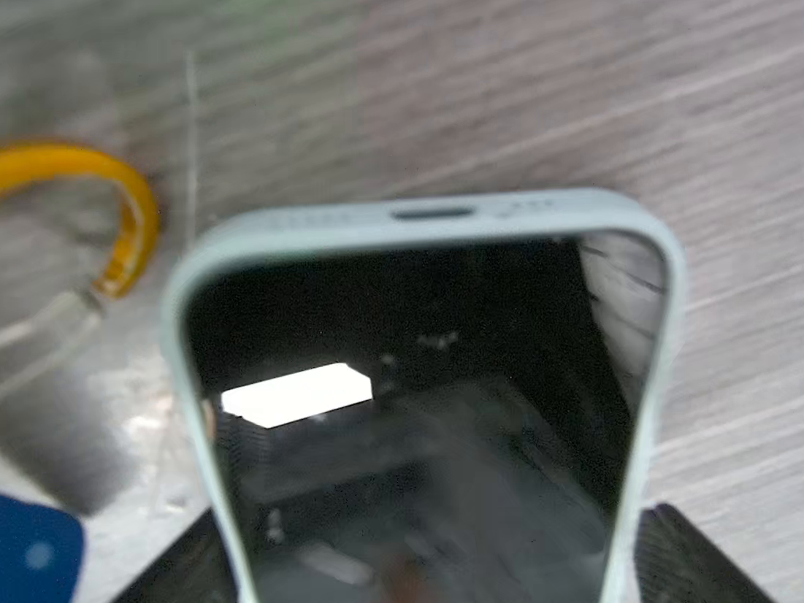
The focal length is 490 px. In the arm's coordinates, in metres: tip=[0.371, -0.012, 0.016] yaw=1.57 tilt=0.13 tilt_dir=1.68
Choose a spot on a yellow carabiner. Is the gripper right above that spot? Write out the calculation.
Yellow carabiner: pixel (2, 186)
Spot straight below the gripper: (459, 496)
Error right in the image: about -0.058 m
Error up in the image: about 0.066 m
Image right, in the arm's axes = (cos(yaw), sin(yaw)) = (cos(1.57), sin(1.57)) = (0.001, 1.000)
Image up, in the arm's axes = (-sin(yaw), cos(yaw)) = (-1.000, 0.001)
Move = error right * image right + error up * image up = -0.058 * (0.001, 1.000) + 0.066 * (-1.000, 0.001) = (-0.066, -0.058) m
Target = tip + move = (0.371, -0.012) + (-0.066, -0.058) = (0.305, -0.070) m
Length of the move = sqrt((-0.066)^2 + (-0.058)^2) = 0.088 m
Lined up (within 0.02 m)? 0.088 >= 0.02, so no
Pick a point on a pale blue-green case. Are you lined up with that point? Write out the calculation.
Pale blue-green case: pixel (278, 230)
Spot straight below the gripper: (459, 496)
Error right in the image: about -0.025 m
Error up in the image: about 0.060 m
Image right, in the arm's axes = (cos(yaw), sin(yaw)) = (cos(1.57), sin(1.57)) = (0.001, 1.000)
Image up, in the arm's axes = (-sin(yaw), cos(yaw)) = (-1.000, 0.001)
Move = error right * image right + error up * image up = -0.025 * (0.001, 1.000) + 0.060 * (-1.000, 0.001) = (-0.060, -0.025) m
Target = tip + move = (0.371, -0.012) + (-0.060, -0.025) = (0.311, -0.037) m
Length of the move = sqrt((-0.060)^2 + (-0.025)^2) = 0.065 m
Lined up (within 0.02 m)? 0.065 >= 0.02, so no
